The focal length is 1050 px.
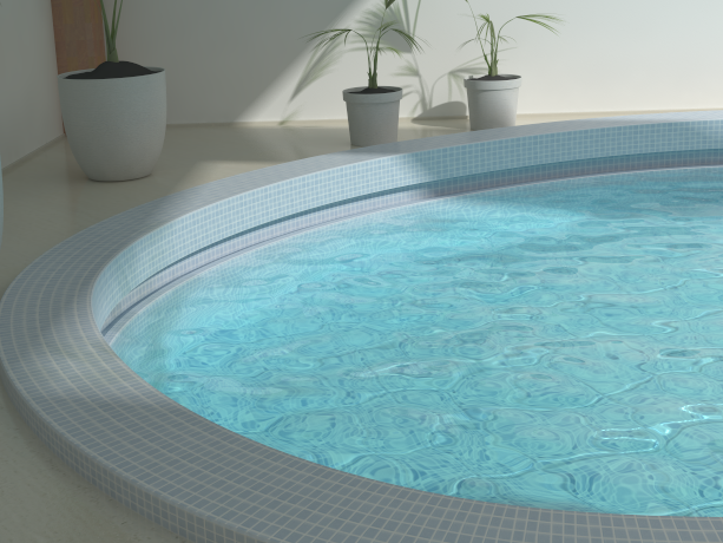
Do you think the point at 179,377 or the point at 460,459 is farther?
the point at 179,377

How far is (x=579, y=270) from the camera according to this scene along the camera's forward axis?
205 inches

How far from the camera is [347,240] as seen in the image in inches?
230

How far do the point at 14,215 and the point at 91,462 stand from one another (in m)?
3.16

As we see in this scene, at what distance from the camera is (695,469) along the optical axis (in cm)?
332

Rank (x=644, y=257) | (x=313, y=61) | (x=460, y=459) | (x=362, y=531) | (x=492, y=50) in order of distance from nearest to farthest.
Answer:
(x=362, y=531) → (x=460, y=459) → (x=644, y=257) → (x=492, y=50) → (x=313, y=61)

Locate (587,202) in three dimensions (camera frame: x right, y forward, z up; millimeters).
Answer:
(1382, 6513, 427)

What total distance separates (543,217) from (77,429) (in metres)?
3.88

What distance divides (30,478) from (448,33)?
5.85m

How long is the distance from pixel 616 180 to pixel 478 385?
353cm

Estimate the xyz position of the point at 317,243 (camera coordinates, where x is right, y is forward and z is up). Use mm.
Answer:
(-243, 5794, 154)

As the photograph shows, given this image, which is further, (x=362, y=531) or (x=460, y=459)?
(x=460, y=459)

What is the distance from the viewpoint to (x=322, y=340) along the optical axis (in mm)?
4394

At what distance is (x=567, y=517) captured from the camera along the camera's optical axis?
2412mm

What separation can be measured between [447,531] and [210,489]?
0.58 meters

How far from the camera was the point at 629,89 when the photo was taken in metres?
7.99

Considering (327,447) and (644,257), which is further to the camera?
(644,257)

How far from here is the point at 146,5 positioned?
7.89 meters

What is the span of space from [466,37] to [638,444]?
4995mm

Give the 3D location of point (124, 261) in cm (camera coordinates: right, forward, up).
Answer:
(-105, 457, 4)

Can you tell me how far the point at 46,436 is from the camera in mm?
2928

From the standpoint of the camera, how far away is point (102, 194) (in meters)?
5.97

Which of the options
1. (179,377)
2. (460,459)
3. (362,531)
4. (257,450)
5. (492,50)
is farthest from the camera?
(492,50)
